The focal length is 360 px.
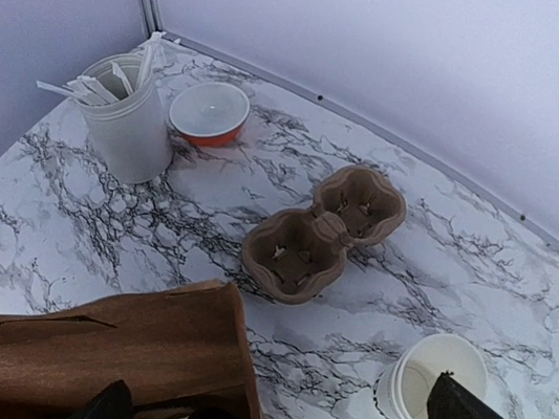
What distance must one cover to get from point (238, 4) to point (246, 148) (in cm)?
28.1

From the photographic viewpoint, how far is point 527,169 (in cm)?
46.3

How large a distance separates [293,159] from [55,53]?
519 mm

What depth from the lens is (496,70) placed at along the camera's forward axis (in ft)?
1.306

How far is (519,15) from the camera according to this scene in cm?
32.5

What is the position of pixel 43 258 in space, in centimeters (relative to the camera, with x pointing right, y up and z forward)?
(-32.9, -6.5, 42.8)

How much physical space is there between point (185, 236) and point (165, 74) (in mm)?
351

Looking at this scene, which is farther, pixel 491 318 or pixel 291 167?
pixel 291 167

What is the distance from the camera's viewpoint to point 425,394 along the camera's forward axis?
1.125 ft

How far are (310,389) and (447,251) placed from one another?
26.1cm

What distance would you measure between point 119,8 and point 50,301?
60.4 cm

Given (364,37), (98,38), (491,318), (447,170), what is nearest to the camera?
(491,318)

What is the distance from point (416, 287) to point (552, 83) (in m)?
0.325

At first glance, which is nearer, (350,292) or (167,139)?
(350,292)

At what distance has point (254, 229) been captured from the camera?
413 millimetres

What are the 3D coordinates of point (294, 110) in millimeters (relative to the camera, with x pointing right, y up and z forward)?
(24, 165, 587)

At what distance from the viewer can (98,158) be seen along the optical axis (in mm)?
522

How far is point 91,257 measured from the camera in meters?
0.435

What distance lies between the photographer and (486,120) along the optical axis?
0.460 m

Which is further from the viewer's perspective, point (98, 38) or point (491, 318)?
point (98, 38)

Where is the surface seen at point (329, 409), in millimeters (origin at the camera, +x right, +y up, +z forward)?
(56, -218, 353)

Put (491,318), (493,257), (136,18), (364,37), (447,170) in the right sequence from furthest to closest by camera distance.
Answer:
1. (136,18)
2. (447,170)
3. (364,37)
4. (493,257)
5. (491,318)

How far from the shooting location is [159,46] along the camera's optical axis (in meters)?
0.683
